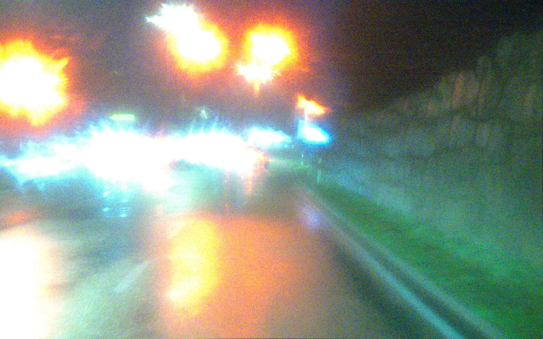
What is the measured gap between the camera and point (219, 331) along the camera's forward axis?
8015 mm

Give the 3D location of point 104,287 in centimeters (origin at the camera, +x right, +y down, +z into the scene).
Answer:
(-178, 130, 1043)

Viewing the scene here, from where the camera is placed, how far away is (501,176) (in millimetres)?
12451

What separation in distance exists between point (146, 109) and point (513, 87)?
44499mm

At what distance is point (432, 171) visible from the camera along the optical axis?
1765cm

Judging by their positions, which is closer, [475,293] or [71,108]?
[475,293]

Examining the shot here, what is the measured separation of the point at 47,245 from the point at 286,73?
3291 centimetres

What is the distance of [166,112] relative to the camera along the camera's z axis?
184 ft

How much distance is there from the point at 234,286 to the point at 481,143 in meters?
5.38

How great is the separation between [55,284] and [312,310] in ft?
10.2

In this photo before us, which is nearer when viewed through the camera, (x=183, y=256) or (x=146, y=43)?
(x=183, y=256)

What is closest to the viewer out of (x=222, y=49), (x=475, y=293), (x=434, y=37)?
(x=475, y=293)

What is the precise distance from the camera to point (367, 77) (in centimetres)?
5332

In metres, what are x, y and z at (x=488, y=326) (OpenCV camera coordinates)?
(1.87, 1.37, 8.30)

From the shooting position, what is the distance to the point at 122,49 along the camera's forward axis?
55341mm

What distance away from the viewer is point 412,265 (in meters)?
12.2

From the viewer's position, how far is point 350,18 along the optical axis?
46.3m

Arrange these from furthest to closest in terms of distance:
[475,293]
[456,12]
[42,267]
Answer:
[456,12], [42,267], [475,293]

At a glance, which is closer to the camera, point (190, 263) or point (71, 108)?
point (190, 263)

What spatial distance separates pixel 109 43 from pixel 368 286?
4605 cm

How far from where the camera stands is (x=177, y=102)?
5606 centimetres

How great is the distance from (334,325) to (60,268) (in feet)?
16.0

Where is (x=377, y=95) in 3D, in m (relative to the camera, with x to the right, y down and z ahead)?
(5.16, -3.35, 46.18)
